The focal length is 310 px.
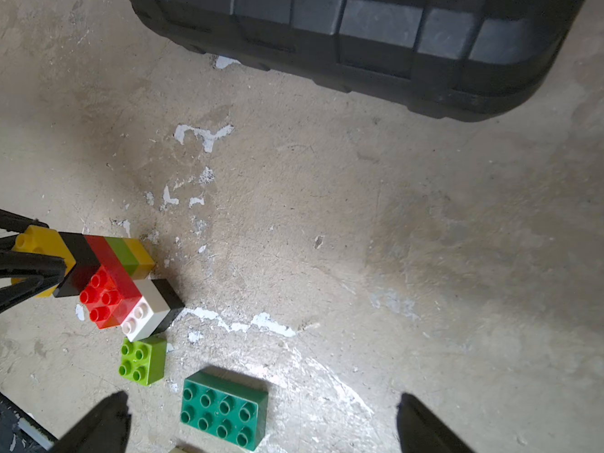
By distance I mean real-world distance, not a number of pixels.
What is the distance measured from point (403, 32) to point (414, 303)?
143 mm

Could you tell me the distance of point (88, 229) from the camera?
11.34 inches

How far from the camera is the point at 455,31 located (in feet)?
0.477

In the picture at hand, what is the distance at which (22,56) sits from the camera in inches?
13.53

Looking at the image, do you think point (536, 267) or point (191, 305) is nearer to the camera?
point (536, 267)

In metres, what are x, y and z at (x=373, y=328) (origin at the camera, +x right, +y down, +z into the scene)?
(0.046, 0.064, 0.212)

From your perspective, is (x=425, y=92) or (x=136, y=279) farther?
(x=136, y=279)

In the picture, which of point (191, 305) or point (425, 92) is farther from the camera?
point (191, 305)

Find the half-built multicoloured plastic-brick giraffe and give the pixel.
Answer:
(110, 268)

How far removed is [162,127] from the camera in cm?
27.5

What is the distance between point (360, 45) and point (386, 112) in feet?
0.218

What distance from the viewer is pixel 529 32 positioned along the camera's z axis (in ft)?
0.455

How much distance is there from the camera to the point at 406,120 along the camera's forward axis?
220 millimetres

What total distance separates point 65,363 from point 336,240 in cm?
30.3

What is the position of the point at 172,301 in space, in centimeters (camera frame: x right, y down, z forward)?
(-10.7, 5.7, 23.6)

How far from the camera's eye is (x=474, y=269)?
0.202 metres

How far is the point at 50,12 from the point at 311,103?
36.0 centimetres

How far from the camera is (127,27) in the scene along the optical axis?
11.76 inches
